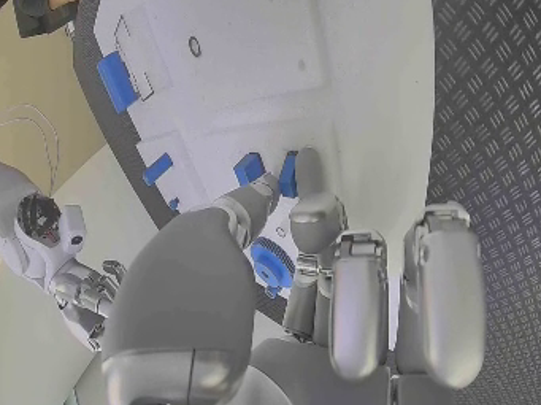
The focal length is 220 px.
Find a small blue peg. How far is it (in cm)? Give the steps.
Pixel: (253, 167)
Endpoints: (238, 180), (260, 158)
Size in pixels = √((260 − 238)² + (180 − 158)²) = 31 px
Actual size ≈ 2.0 cm
Distance from the camera = focal length × actual size ÷ size in pixels = 220 × 2.0 ÷ 31 = 14.2 cm
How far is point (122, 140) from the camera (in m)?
0.39
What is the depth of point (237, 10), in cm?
9.7
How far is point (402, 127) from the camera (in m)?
0.09
